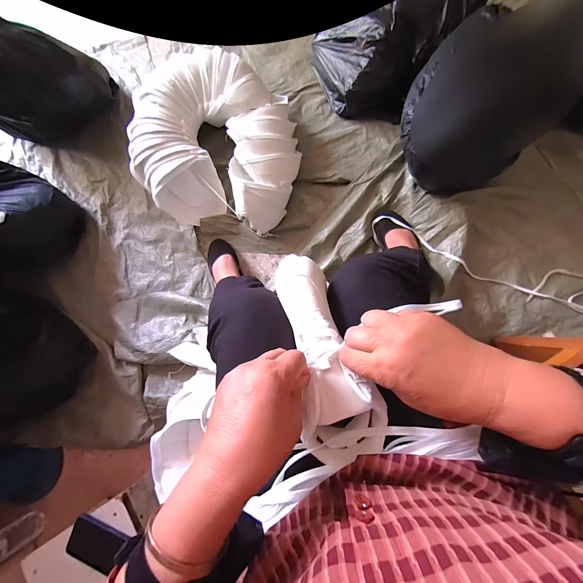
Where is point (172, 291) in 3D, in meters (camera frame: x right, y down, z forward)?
(-0.361, -0.001, 0.828)

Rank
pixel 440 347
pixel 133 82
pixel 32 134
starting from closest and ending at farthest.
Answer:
pixel 440 347 → pixel 32 134 → pixel 133 82

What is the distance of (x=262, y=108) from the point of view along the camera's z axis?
75.8cm

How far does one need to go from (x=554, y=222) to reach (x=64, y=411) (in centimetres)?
149.0

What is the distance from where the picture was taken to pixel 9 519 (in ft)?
2.37

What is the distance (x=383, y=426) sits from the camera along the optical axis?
1.007 feet

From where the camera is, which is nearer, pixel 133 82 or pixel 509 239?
pixel 509 239

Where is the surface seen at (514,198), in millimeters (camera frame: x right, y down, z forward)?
(623, -261, 766)

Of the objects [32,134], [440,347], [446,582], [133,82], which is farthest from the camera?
[133,82]

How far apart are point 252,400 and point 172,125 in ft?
2.65

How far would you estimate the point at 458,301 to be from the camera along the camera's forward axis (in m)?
0.32

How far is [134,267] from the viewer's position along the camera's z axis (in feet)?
2.87

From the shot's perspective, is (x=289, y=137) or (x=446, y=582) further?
(x=289, y=137)

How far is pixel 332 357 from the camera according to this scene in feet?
0.95

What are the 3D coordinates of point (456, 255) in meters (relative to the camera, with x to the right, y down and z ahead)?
(0.430, -0.094, 0.712)

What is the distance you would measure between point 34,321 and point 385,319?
3.175 feet

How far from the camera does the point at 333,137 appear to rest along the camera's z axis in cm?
85.2

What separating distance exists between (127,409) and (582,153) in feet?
4.82

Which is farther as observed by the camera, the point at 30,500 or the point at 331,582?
the point at 30,500

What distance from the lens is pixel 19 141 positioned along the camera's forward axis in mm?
1005

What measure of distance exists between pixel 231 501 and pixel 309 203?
29.98 inches

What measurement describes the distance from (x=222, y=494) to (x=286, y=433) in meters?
0.06

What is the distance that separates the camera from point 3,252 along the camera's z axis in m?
0.73
